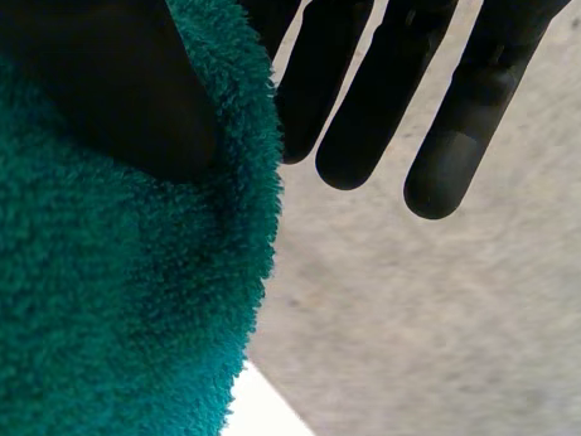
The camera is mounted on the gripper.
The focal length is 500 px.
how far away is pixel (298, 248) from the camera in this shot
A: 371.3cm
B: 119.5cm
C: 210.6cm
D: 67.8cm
D: 67.8cm

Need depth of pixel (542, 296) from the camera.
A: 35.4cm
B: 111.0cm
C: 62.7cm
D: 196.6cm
C: 62.7cm

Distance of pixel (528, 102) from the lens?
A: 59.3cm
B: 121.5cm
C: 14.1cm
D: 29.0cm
A: 59.3cm

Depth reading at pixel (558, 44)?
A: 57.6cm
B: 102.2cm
A: 57.6cm

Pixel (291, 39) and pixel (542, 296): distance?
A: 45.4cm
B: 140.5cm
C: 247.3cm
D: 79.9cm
A: 45.4cm

